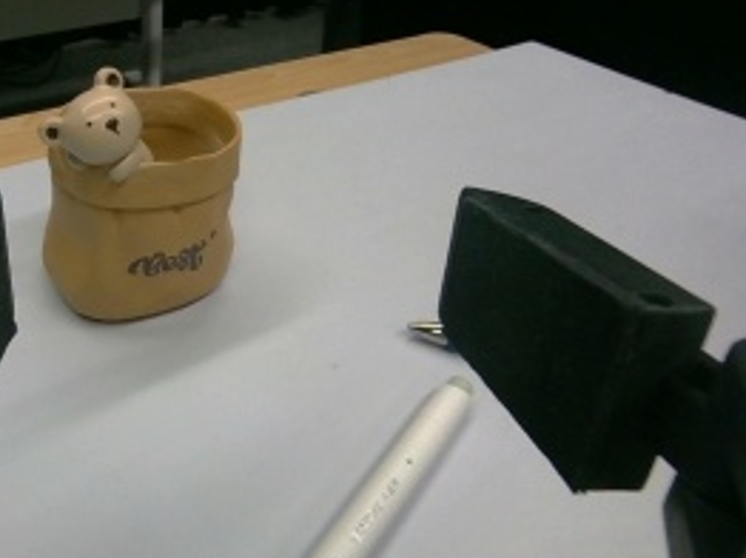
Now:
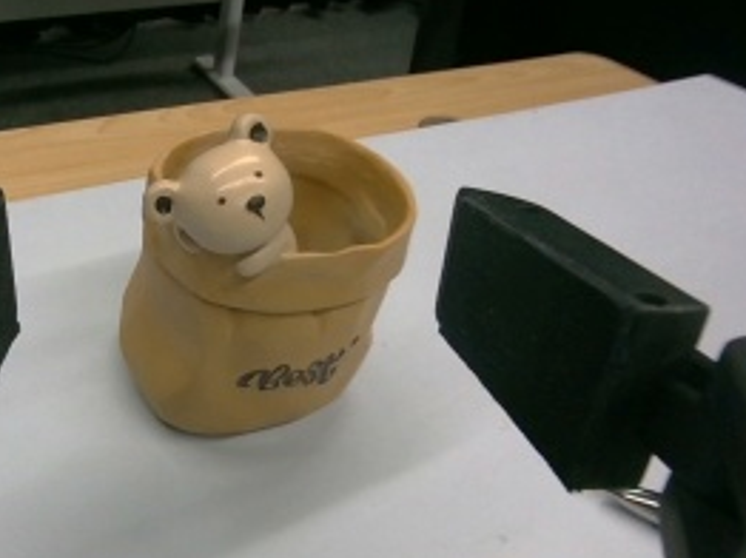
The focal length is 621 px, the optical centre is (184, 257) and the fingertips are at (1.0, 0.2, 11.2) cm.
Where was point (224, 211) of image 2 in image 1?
[92, 132]
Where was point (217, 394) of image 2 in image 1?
[115, 282]
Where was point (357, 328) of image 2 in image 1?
[212, 223]
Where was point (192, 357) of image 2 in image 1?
[91, 254]
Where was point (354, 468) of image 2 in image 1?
[228, 333]
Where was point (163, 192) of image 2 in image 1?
[50, 124]
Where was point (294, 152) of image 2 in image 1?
[160, 107]
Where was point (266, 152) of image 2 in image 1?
[119, 93]
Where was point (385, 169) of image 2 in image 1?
[223, 108]
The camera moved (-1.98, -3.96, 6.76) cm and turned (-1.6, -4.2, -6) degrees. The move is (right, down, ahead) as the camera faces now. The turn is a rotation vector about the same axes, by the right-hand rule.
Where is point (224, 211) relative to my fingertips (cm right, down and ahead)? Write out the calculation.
In image 1: (92, 132)
Lens distortion: small
Without the rotation = (92, 132) rotated by (1.6, 4.2, 6) degrees = (152, 108)
Shift in y = 108 − 211 = -103 px
Pixels from centre = 108 − 257 = -149 px
Depth = (focal length × move down − pixels from centre × move ahead) ÷ shift = (621 × (-3.96) − (-149) × 6.76) ÷ (-103) = (-2459.16 − (-1007.24)) ÷ (-103) = -1451.92 ÷ (-103) = 14.1 cm
Right of the camera = (x − centre x) × depth ÷ focal length = (224 − 184) × 14.1 ÷ 621 = 0.9 cm
Down from the camera = (y − centre y) × depth ÷ focal length = (211 − 257) × 14.1 ÷ 621 = -1.0 cm
From the fingertips = (right, down, depth) − fingertips = (0.9, -1.0, 14.1) − (1.0, 0.2, 11.2) = (-0.1, -1.2, 2.9) cm
Is that point where the fingertips would close? no
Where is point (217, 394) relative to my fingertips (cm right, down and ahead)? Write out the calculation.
In image 1: (115, 282)
Lens distortion: small
Without the rotation = (115, 282) rotated by (1.6, 4.2, 6) degrees = (159, 260)
Shift in y = 260 − 394 = -134 px
Pixels from centre = 260 − 257 = 3 px
Depth = (focal length × move down − pixels from centre × move ahead) ÷ shift = (621 × (-3.96) − 3 × 6.76) ÷ (-134) = (-2459.16 − 20.28) ÷ (-134) = -2479.44 ÷ (-134) = 18.5 cm
Right of the camera = (x − centre x) × depth ÷ focal length = (217 − 184) × 18.5 ÷ 621 = 1.0 cm
Down from the camera = (y − centre y) × depth ÷ focal length = (394 − 257) × 18.5 ÷ 621 = 4.1 cm
From the fingertips = (right, down, depth) − fingertips = (1.0, 4.1, 18.5) − (1.0, 0.2, 11.2) = (0.0, 3.9, 7.3) cm
Is that point where the fingertips would close? no
